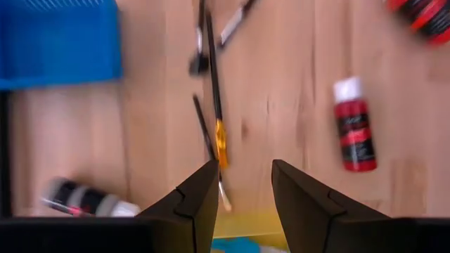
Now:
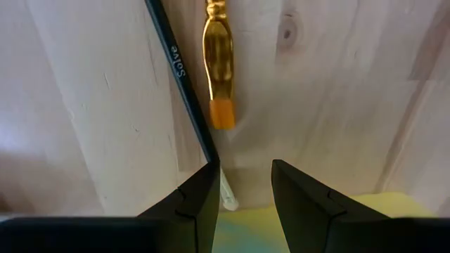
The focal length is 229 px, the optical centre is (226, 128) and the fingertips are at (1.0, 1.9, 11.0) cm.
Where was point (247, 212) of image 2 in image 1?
[239, 214]
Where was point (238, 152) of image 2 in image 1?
[231, 180]
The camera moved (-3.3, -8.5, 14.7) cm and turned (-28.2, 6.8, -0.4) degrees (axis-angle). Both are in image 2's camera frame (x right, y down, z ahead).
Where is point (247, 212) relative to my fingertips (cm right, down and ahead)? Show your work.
In image 1: (239, 214)
Lens distortion: small
Without the rotation = (239, 214) rotated by (28.2, -6.8, 0.4) degrees = (211, 97)
Parallax in y = 97 - 212 = -115 px
Pixels from centre = 97 - 128 = -31 px
Depth = (focal length * move down - pixels from centre * move ahead) / parallax = (229 * (-8.5) - (-31) * 14.7) / (-115) = (-1946.5 - (-455.7)) / (-115) = -1490.8 / (-115) = 13.0 cm
Right of the camera = (x - centre x) * depth / focal length = (247 - 226) * 13.0 / 229 = 1.2 cm
Down from the camera = (y - centre y) * depth / focal length = (212 - 128) * 13.0 / 229 = 4.8 cm
Offset = (right, down, depth) - fingertips = (1.2, 4.8, 13.0) - (1.0, 1.9, 11.0) = (0.2, 2.9, 2.0) cm
Between the fingers? no
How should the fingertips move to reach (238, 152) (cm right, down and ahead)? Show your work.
In image 1: (231, 180)
Lens distortion: small
Without the rotation = (231, 180) rotated by (28.2, -6.8, 0.4) degrees = (203, 65)
Parallax in y = 65 - 152 = -87 px
Pixels from centre = 65 - 128 = -63 px
Depth = (focal length * move down - pixels from centre * move ahead) / parallax = (229 * (-8.5) - (-63) * 14.7) / (-87) = (-1946.5 - (-926.1)) / (-87) = -1020.4 / (-87) = 11.7 cm
Right of the camera = (x - centre x) * depth / focal length = (238 - 226) * 11.7 / 229 = 0.6 cm
Down from the camera = (y - centre y) * depth / focal length = (152 - 128) * 11.7 / 229 = 1.2 cm
Offset = (right, down, depth) - fingertips = (0.6, 1.2, 11.7) - (1.0, 1.9, 11.0) = (-0.4, -0.7, 0.7) cm
Between the fingers? maybe
